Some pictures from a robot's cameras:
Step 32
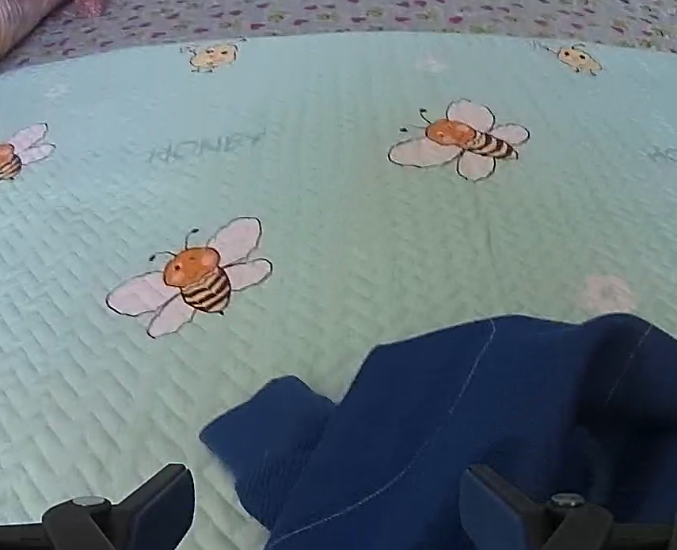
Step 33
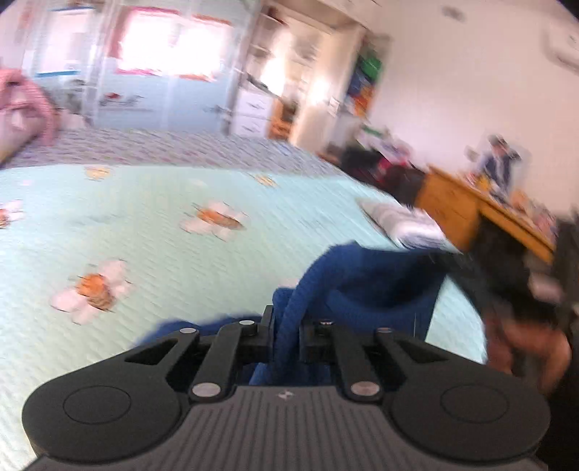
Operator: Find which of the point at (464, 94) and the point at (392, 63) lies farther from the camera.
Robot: the point at (392, 63)
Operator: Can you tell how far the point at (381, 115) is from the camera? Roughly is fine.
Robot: 93in
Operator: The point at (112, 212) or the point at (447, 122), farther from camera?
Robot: the point at (447, 122)
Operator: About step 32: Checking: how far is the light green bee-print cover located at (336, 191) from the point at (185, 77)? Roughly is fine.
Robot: 15in
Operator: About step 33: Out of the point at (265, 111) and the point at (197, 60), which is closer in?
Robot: the point at (197, 60)
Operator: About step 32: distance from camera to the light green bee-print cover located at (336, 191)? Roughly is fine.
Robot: 22in
